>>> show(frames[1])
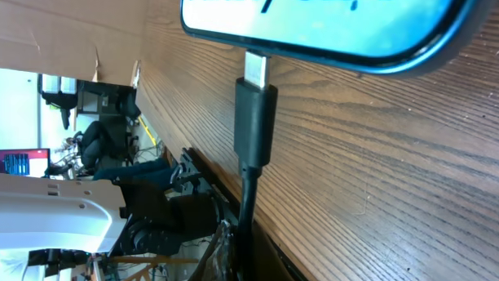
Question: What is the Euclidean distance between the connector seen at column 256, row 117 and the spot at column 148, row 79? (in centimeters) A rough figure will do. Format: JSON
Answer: {"value_cm": 70}

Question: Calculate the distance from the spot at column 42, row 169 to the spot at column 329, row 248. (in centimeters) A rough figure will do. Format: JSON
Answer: {"value_cm": 260}

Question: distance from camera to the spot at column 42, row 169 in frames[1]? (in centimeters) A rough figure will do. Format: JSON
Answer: {"value_cm": 215}

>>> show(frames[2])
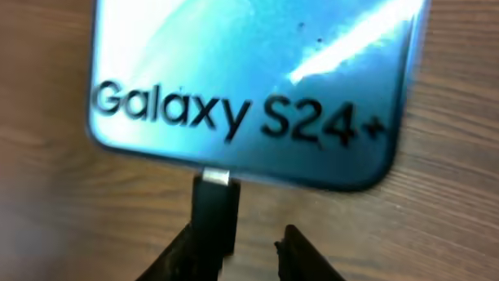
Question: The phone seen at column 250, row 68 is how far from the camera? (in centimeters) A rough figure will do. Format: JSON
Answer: {"value_cm": 5}

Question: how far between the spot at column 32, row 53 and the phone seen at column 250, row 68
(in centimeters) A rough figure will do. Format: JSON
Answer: {"value_cm": 41}

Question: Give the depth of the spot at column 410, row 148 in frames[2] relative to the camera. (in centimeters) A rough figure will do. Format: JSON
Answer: {"value_cm": 22}

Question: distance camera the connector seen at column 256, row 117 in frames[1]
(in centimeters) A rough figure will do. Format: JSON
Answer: {"value_cm": 8}

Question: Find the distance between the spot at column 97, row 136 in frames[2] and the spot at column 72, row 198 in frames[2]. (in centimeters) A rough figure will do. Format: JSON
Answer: {"value_cm": 27}

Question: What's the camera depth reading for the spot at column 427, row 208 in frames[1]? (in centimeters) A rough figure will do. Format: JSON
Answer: {"value_cm": 20}

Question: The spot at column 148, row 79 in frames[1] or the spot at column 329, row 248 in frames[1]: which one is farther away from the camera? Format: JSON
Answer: {"value": "spot at column 148, row 79 in frames[1]"}

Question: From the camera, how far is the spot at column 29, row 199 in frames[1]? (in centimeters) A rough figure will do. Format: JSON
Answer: {"value_cm": 23}

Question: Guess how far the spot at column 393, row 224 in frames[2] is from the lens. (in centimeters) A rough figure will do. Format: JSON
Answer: {"value_cm": 21}

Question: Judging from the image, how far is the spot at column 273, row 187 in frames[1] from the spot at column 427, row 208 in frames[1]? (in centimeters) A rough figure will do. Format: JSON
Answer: {"value_cm": 17}

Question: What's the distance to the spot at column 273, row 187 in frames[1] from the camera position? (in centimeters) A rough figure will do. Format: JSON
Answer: {"value_cm": 33}

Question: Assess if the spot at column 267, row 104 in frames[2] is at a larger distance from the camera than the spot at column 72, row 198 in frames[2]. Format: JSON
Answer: {"value": false}

